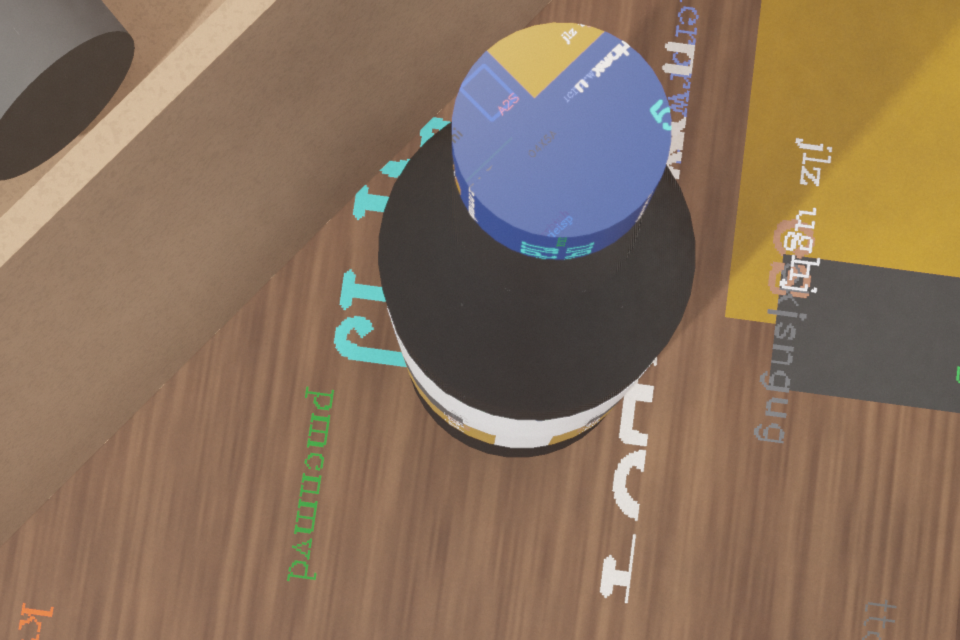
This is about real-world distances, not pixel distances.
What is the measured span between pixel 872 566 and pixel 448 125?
19.6 centimetres

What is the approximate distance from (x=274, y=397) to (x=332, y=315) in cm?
2.7

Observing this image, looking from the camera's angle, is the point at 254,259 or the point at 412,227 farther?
the point at 254,259

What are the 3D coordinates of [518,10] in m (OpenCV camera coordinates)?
(0.010, -0.081, 0.457)

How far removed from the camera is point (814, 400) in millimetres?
465

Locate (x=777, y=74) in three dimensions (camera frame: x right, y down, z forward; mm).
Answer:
(81, -67, 478)

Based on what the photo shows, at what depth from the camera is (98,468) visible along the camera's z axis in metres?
0.46

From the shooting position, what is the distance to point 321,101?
0.38m

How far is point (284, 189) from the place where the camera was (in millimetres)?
407

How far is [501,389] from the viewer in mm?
320

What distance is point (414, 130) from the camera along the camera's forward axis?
468 millimetres

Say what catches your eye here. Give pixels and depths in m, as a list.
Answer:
- bottle [539,242]: 0.242 m

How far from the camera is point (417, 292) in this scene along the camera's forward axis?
0.31 metres

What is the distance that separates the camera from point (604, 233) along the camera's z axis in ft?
0.79

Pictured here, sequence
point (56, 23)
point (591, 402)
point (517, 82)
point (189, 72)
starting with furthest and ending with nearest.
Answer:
point (56, 23)
point (591, 402)
point (189, 72)
point (517, 82)

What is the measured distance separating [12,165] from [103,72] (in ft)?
0.11

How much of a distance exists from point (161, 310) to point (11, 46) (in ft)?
0.24

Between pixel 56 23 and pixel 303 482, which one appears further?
pixel 303 482
